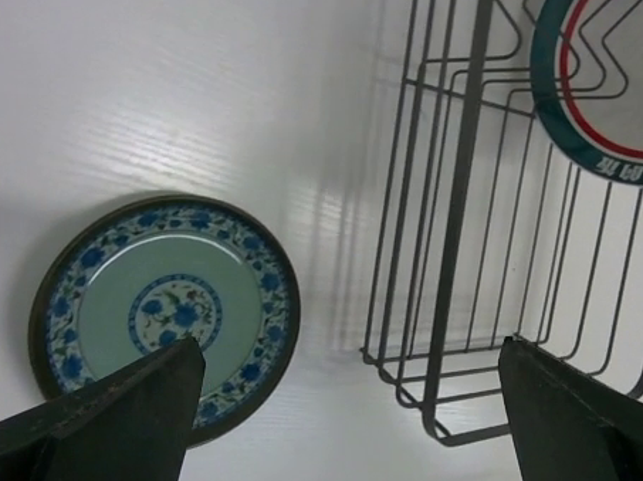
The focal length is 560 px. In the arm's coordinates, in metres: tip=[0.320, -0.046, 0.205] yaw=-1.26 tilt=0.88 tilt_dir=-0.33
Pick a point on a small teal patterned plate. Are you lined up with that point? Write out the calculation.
Small teal patterned plate: pixel (179, 266)
Where the gripper would land if it went straight down: (149, 256)
Error right in the image: about 0.017 m
Error up in the image: about -0.006 m
Image right, in the arm's axes = (cos(yaw), sin(yaw)) = (cos(-1.26), sin(-1.26)) = (0.306, -0.952)
Image up, in the arm's axes = (-sin(yaw), cos(yaw)) = (0.952, 0.306)
Move = error right * image right + error up * image up = 0.017 * (0.306, -0.952) + (-0.006) * (0.952, 0.306) = (-0.001, -0.018) m
Goal = tip + move = (0.320, -0.046) + (-0.001, -0.018) = (0.319, -0.064) m
Length of the move = sqrt((-0.001)^2 + (-0.018)^2) = 0.018 m
Lined up (within 0.02 m)? 0.018 < 0.02, so yes
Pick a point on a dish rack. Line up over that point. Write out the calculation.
Dish rack: pixel (504, 243)
Where the gripper would land if it went straight down: (149, 256)
Error right in the image: about 0.295 m
Error up in the image: about -0.018 m, ignoring height (the point only appears above the landing spot because of the viewpoint)
Image right, in the arm's axes = (cos(yaw), sin(yaw)) = (cos(-1.26), sin(-1.26)) = (0.306, -0.952)
Image up, in the arm's axes = (-sin(yaw), cos(yaw)) = (0.952, 0.306)
Move = error right * image right + error up * image up = 0.295 * (0.306, -0.952) + (-0.018) * (0.952, 0.306) = (0.073, -0.286) m
Goal = tip + move = (0.320, -0.046) + (0.073, -0.286) = (0.393, -0.332) m
Length of the move = sqrt(0.073^2 + (-0.286)^2) = 0.295 m
Lined up before moving (within 0.02 m)? 0.295 >= 0.02, so no
